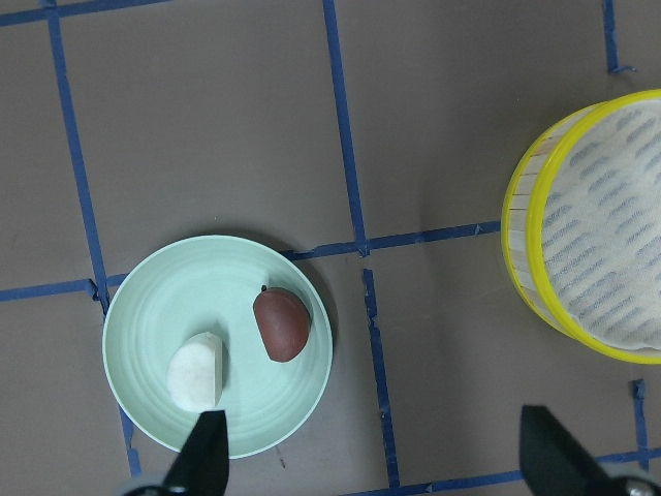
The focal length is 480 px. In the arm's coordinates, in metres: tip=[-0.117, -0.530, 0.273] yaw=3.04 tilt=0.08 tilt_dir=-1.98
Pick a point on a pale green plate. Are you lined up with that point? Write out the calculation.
Pale green plate: pixel (200, 283)
Spot straight below the gripper: (342, 299)
Offset right in the image ≈ -0.129 m
Offset up in the image ≈ 0.018 m
Image right, in the arm's axes = (cos(yaw), sin(yaw)) = (cos(3.04), sin(3.04)) = (-0.995, 0.101)
Image up, in the arm's axes = (-sin(yaw), cos(yaw)) = (-0.101, -0.995)
Move = offset right × image right + offset up × image up = -0.129 × (-0.995, 0.101) + 0.018 × (-0.101, -0.995) = (0.127, -0.031) m
Target = tip + move = (-0.117, -0.530) + (0.127, -0.031) = (0.010, -0.561) m
Length of the move = √(0.127² + (-0.031)²) = 0.131 m
Lined up (within 0.02 m)? 0.131 ≥ 0.02, so no
